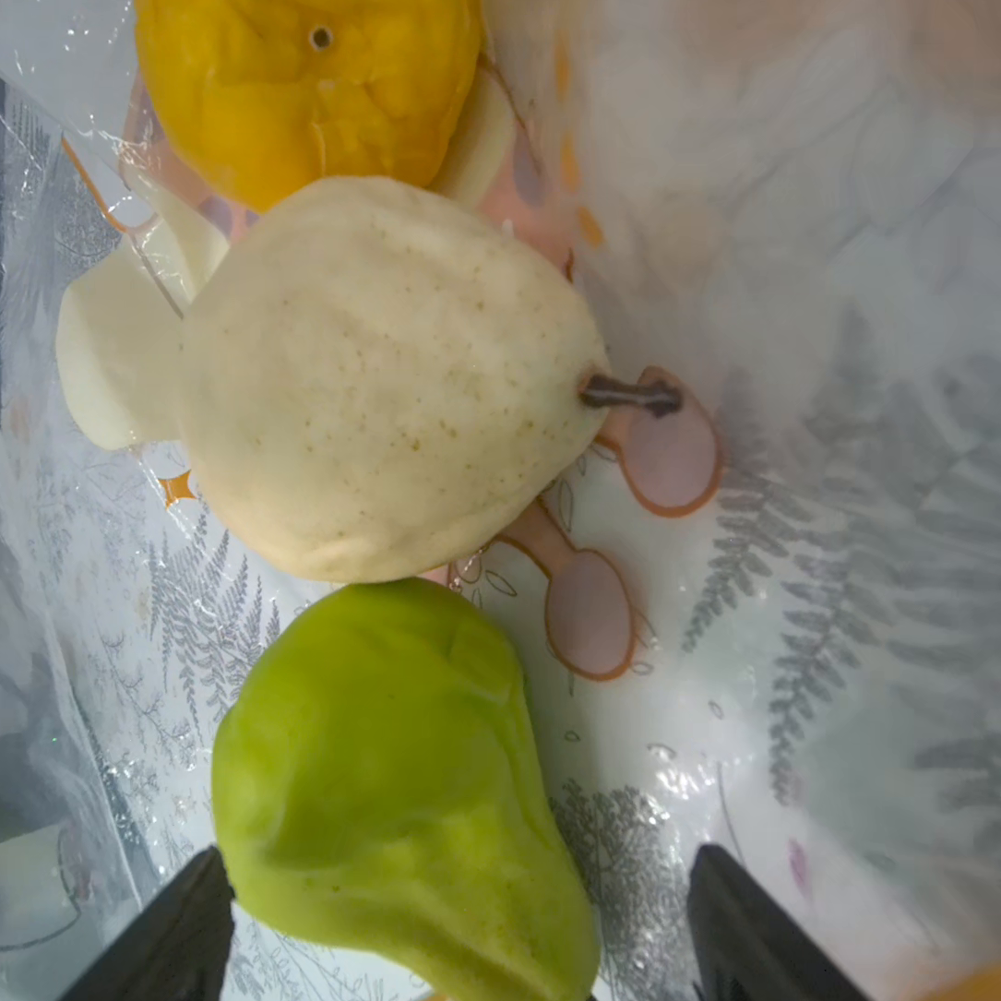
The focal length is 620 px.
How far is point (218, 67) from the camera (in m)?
0.129
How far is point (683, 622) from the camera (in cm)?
11.9
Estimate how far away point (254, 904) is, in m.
0.104
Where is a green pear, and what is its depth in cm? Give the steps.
Pixel: (391, 805)
Edge pixels: (265, 926), (549, 807)
Apparent span = √((549 - 265)² + (926 - 807)²) = 308 px
True span ≈ 5.5 cm
Depth = focal length · true span / apparent span = 620 · 5.5 / 308 = 11.1 cm
